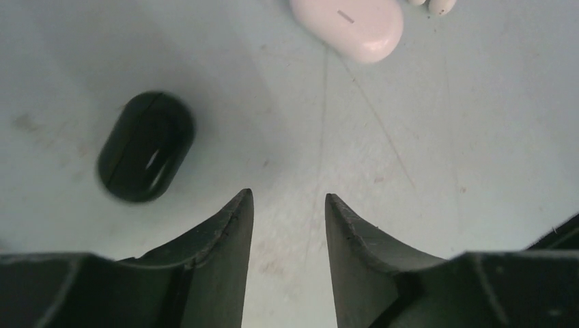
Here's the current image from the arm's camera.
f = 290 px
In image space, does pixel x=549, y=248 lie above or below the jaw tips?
below
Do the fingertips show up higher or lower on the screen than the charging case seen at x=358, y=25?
lower
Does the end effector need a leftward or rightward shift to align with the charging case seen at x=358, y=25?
right
